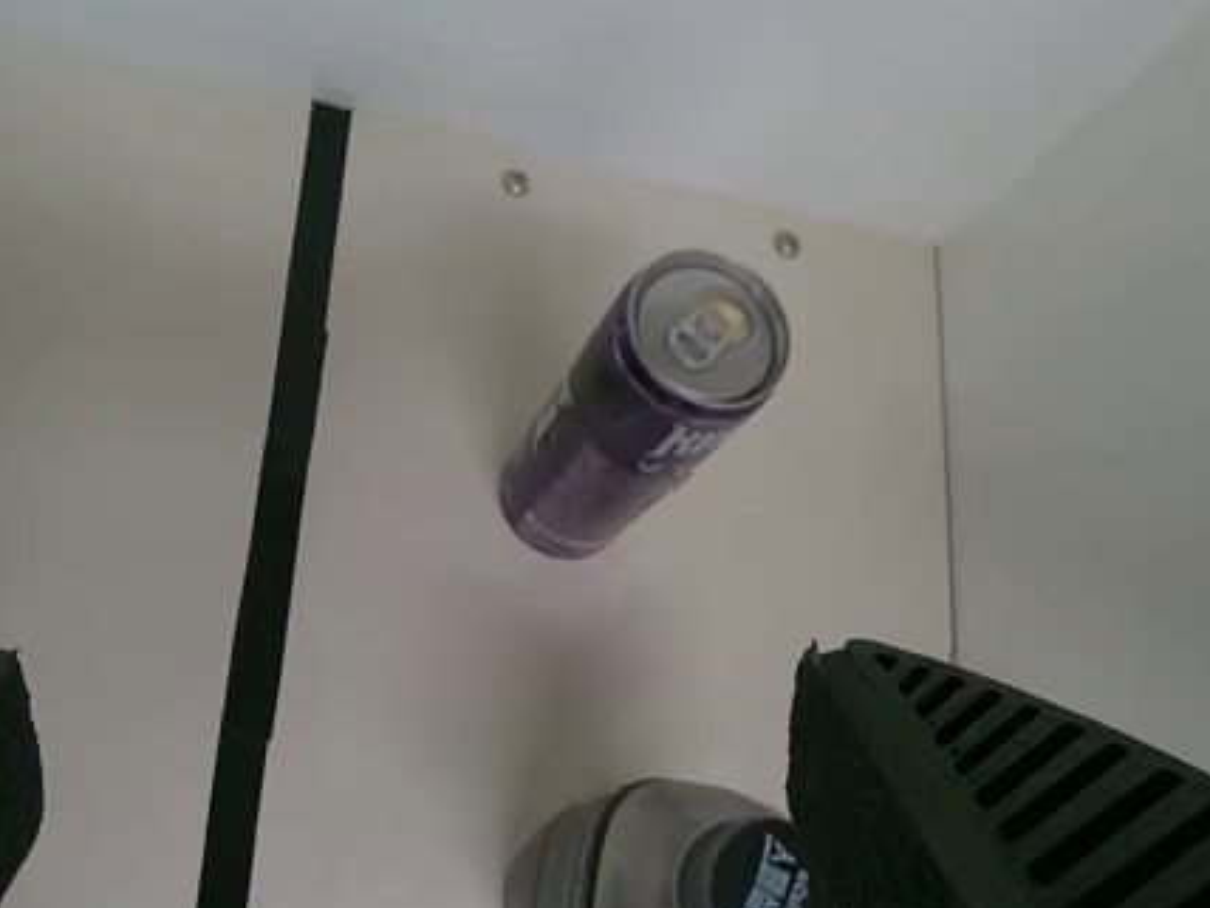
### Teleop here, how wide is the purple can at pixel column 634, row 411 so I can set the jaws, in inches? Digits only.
2.1

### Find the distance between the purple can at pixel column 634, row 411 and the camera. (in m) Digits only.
0.349

